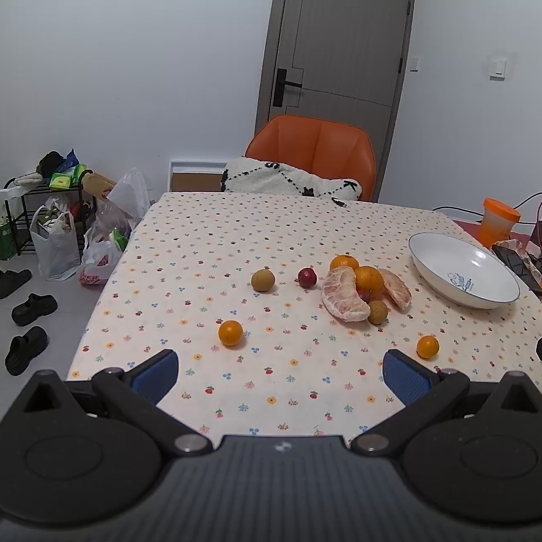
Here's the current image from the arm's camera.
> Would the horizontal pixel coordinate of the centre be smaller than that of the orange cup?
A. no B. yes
B.
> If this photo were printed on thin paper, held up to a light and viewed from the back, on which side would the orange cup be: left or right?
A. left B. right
A.
